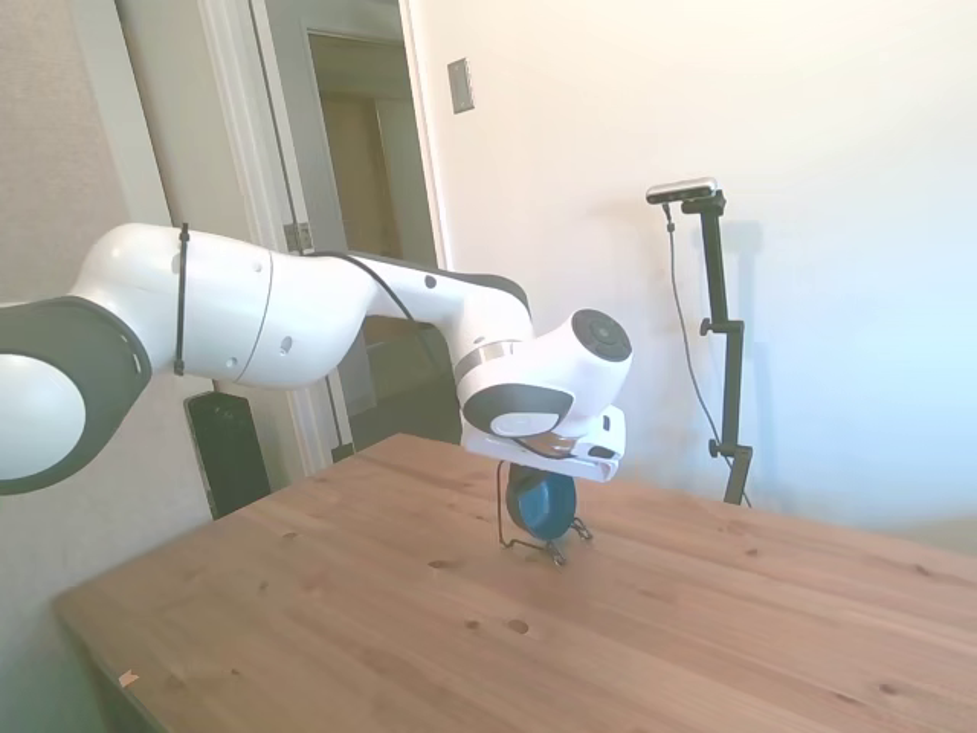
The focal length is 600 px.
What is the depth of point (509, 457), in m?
0.76
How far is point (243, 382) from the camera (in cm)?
45.9
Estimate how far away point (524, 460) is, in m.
0.76
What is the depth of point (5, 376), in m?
0.31
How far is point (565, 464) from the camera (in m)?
0.75
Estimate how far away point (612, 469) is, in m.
0.73
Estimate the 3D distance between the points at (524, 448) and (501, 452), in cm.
3.2
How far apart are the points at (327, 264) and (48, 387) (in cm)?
22.2
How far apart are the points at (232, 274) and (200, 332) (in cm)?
4.6
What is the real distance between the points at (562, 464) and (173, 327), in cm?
48.7
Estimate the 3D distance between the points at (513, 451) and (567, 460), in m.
0.07
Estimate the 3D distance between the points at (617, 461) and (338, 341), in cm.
38.1
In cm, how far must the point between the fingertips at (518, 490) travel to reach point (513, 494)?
1.6
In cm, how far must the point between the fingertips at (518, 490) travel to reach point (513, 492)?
1.9
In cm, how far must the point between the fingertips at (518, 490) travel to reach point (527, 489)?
3.2
